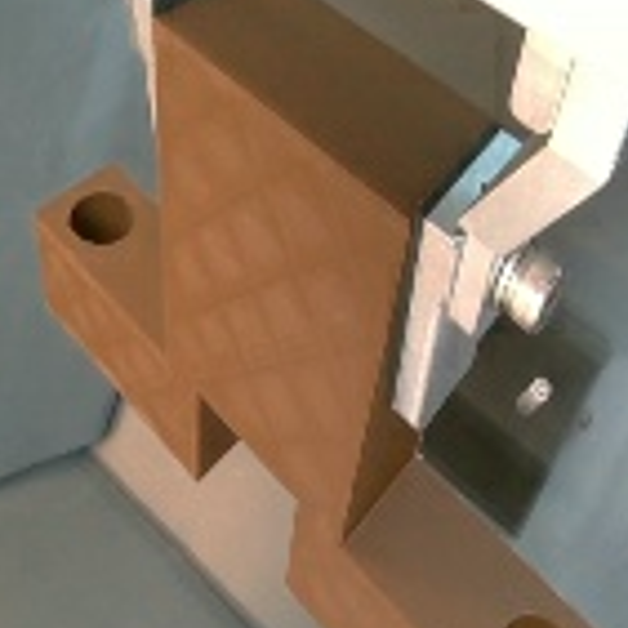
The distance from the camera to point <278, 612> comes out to 46 cm.
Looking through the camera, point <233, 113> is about 13 cm away.
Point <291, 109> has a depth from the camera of 12 cm.
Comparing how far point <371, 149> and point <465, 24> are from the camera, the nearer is point <371, 149>.
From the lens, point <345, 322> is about 13 cm away.
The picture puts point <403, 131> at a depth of 12 cm.
